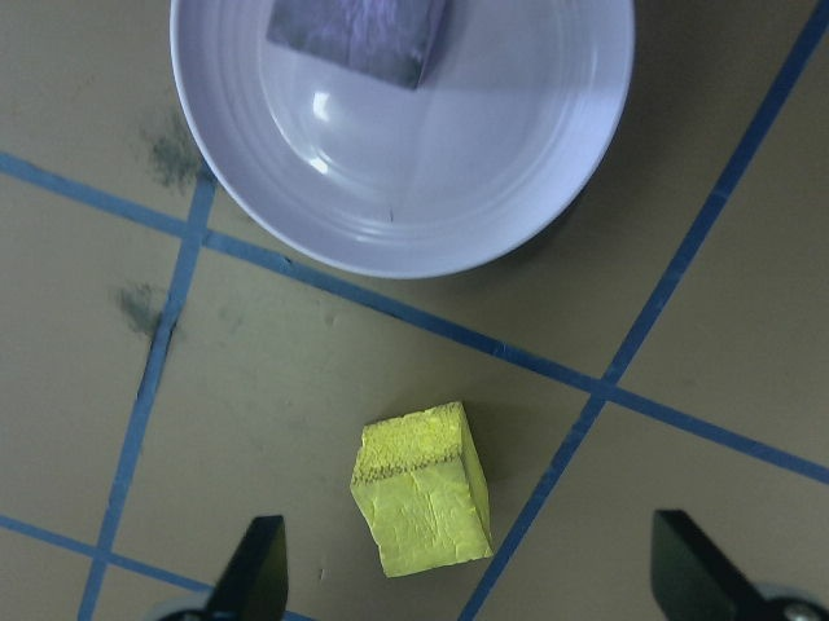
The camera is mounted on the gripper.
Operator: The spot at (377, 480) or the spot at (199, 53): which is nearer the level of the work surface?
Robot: It's the spot at (199, 53).
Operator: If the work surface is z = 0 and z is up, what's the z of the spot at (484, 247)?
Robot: It's 2.3 centimeters up.
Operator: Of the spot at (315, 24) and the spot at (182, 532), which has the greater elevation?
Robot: It's the spot at (315, 24).
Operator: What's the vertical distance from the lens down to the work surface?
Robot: It's 30.5 centimeters up.
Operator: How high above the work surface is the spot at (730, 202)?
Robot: Its height is 0.0 centimeters.
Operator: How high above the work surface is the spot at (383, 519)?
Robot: Its height is 5.9 centimeters.
